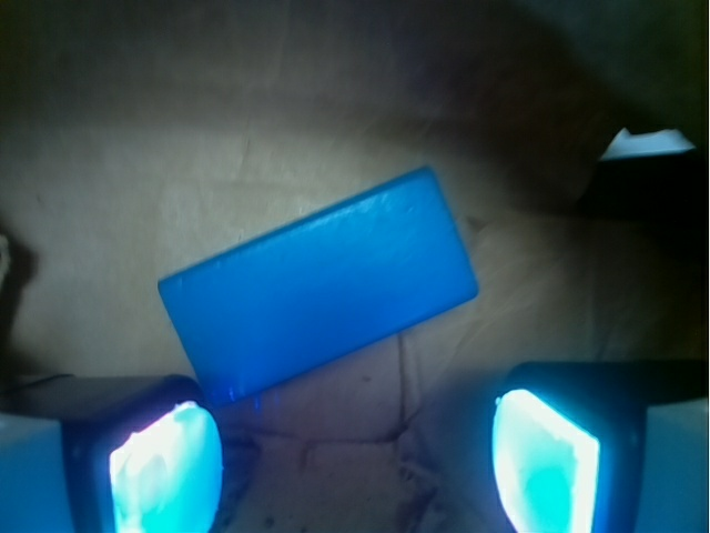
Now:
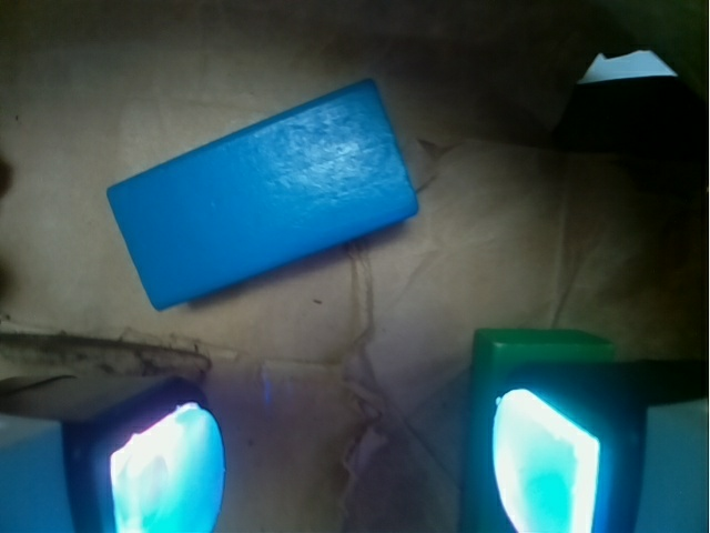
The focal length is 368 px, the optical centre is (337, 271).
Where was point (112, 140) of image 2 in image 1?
[150, 223]
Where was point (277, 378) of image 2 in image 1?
[329, 460]
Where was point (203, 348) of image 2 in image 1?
[252, 436]
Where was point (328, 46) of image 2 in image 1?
[371, 128]
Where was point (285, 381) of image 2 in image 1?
[337, 463]
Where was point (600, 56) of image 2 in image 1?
[622, 132]
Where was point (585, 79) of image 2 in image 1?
[606, 156]
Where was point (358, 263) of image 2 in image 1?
[406, 338]
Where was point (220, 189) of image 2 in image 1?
[282, 279]
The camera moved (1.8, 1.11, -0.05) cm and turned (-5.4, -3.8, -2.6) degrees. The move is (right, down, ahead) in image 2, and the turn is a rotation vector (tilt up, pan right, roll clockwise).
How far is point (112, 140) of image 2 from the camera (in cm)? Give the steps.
Match in image 1: (150, 223)
Lens distortion: too large to triangulate
Depth ~ 8.8 cm
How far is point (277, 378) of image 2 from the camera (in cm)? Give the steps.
Match in image 1: (329, 460)
Lens distortion: small
With the camera's turn undone = (329, 460) rotated by (5.4, 3.8, 2.6) degrees = (346, 418)
Shift in x = 346 - 277 = 69 px
Pixels from centre = 346 - 337 = 9 px
Depth = (focal length * move right - pixels from centre * move ahead) / shift = (368 * 1.8 - 9 * (-0.05)) / 69 = (662.4 - (-0.45)) / 69 = 662.85 / 69 = 9.6 cm
